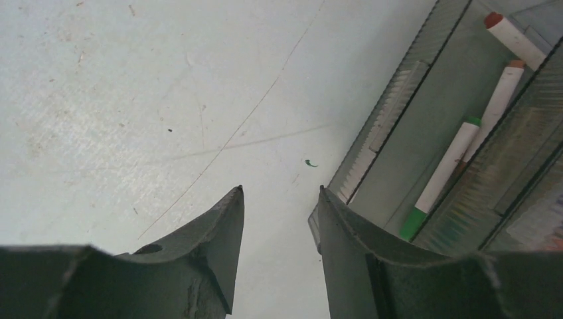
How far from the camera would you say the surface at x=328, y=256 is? 0.113 m
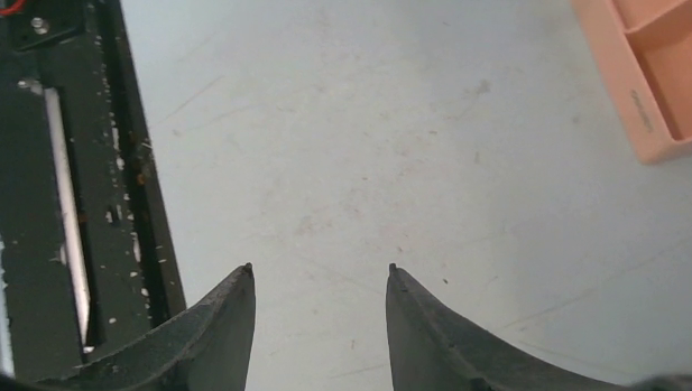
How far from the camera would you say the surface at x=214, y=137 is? 0.395 m
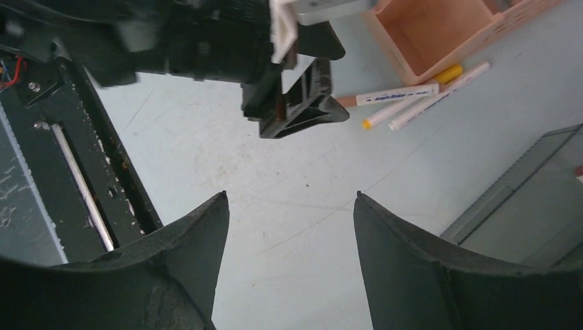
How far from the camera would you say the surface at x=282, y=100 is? 0.210 m
